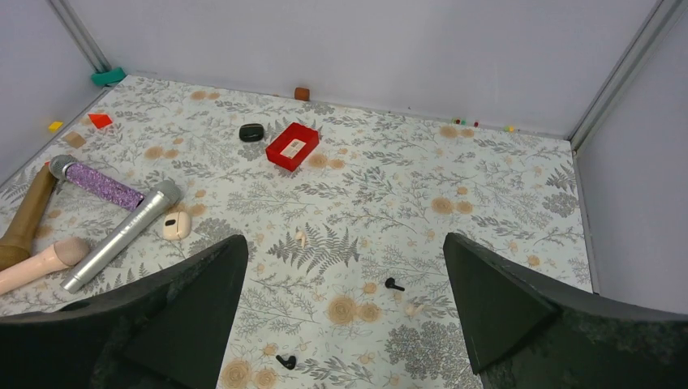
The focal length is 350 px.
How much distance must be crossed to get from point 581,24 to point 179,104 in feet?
2.785

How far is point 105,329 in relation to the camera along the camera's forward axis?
63 millimetres

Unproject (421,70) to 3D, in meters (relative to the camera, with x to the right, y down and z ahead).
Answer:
(0.155, -0.267, 0.730)

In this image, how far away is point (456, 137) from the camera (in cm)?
75.3

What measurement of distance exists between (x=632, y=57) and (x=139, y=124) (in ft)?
3.261

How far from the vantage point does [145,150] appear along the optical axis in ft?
2.482

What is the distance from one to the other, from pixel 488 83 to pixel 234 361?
0.683 meters

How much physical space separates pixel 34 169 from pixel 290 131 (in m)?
0.545

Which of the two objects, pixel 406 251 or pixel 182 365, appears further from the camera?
pixel 406 251

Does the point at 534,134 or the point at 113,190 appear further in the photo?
the point at 534,134

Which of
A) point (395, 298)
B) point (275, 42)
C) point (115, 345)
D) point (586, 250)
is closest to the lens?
point (115, 345)

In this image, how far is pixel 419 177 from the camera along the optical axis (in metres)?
0.691

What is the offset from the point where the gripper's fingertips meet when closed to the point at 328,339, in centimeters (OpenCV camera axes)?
(-2.6, 18.8, 36.0)

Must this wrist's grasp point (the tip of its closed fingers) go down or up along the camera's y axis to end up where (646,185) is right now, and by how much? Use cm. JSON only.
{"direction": "up", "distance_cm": 3.7}

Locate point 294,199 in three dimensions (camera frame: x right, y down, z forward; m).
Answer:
(-0.099, 0.002, 0.666)

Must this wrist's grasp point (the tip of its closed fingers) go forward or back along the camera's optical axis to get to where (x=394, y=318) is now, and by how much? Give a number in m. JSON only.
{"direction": "forward", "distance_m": 0.376}

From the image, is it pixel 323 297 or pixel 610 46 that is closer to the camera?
pixel 323 297

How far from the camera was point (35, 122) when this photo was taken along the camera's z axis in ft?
2.698

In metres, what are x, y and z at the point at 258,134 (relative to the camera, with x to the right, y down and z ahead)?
(-0.191, -0.139, 0.754)

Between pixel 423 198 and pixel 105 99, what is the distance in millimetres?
819

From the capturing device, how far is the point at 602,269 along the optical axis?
1.907 feet

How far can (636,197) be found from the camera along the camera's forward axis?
0.536 m

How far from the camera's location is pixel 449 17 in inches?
24.93

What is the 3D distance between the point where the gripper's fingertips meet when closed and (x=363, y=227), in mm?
477

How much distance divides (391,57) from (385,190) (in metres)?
0.281

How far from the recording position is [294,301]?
1.790 ft

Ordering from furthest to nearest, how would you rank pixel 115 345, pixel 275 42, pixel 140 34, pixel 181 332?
pixel 140 34 → pixel 275 42 → pixel 181 332 → pixel 115 345
